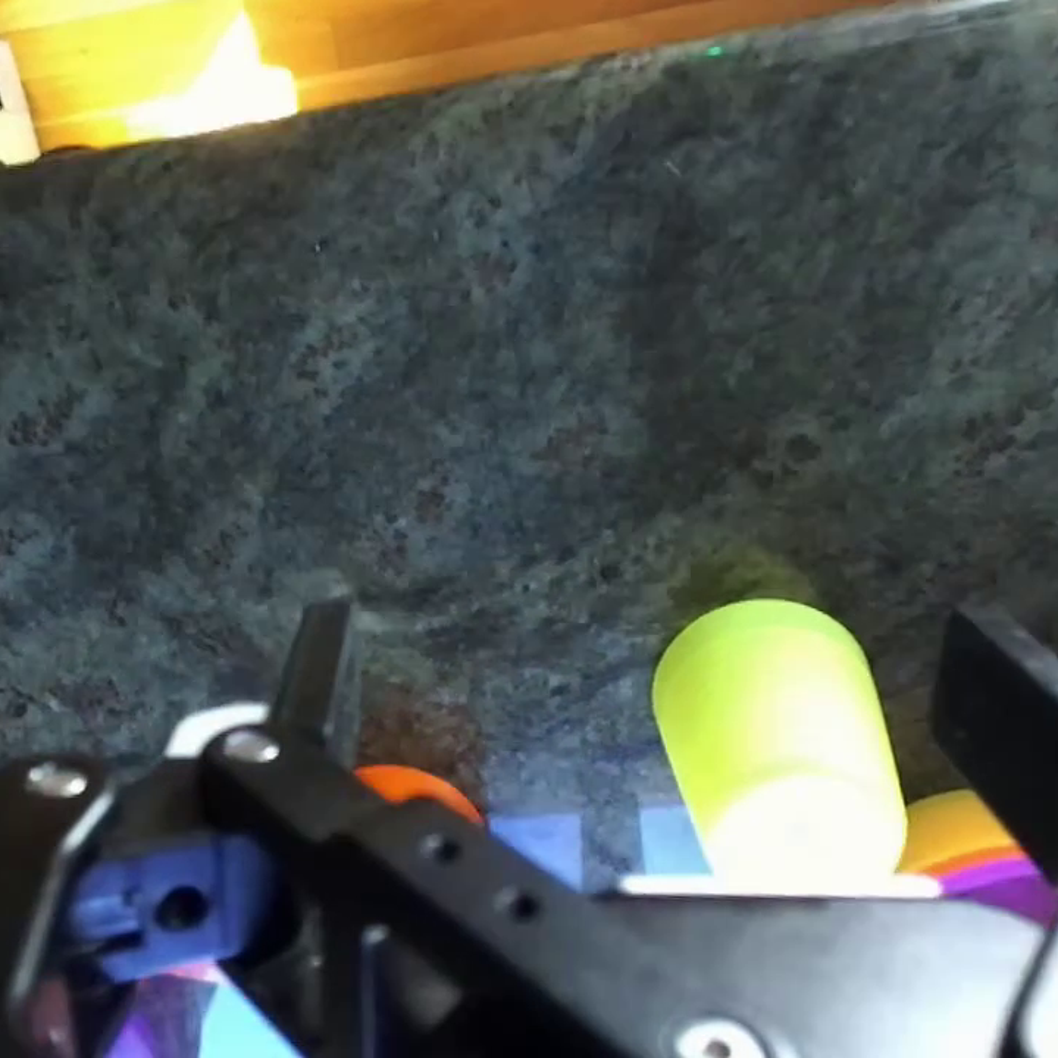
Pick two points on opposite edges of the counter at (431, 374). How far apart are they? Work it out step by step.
True size: about 25.5 cm
Edges: (393, 100), (493, 806)
Apparent size = sqrt((493 - 393)^2 + (806 - 100)^2) = 713 px
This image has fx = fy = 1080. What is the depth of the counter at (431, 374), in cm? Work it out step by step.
Depth = focal length * true size / apparent size = 1080 * 25.5 / 713 = 38.6 cm
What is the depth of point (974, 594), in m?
0.362
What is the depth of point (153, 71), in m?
1.200
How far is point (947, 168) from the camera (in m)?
0.315
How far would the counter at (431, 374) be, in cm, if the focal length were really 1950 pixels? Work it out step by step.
Depth = focal length * true size / apparent size = 1950 * 25.5 / 713 = 69.7 cm
